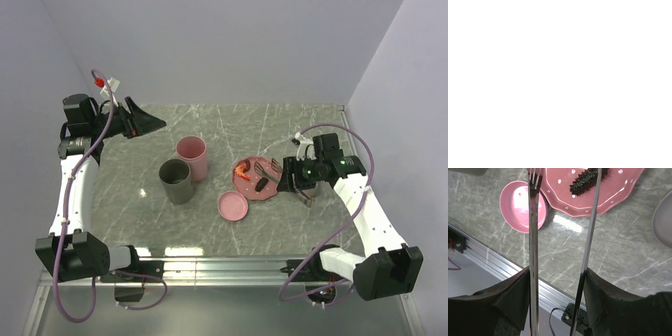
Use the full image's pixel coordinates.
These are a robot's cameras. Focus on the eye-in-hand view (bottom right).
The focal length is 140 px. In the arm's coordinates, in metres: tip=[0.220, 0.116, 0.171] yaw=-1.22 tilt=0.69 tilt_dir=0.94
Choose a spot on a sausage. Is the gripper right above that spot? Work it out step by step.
Sausage: pixel (588, 180)
Spot straight below the gripper: (593, 237)
Error right in the image ≈ -0.008 m
Error up in the image ≈ 0.105 m
Image right, in the arm's axes = (cos(yaw), sin(yaw)) = (cos(-1.22), sin(-1.22)) = (0.344, -0.939)
Image up, in the arm's axes = (-sin(yaw), cos(yaw)) = (0.939, 0.344)
Move = error right × image right + error up × image up = -0.008 × (0.344, -0.939) + 0.105 × (0.939, 0.344) = (0.096, 0.044) m
Target = tip + move = (0.220, 0.116) + (0.096, 0.044) = (0.316, 0.160) m
Distance to move = √(0.096² + 0.044²) = 0.106 m
Lined up (within 0.02 m)? 0.106 ≥ 0.02, so no
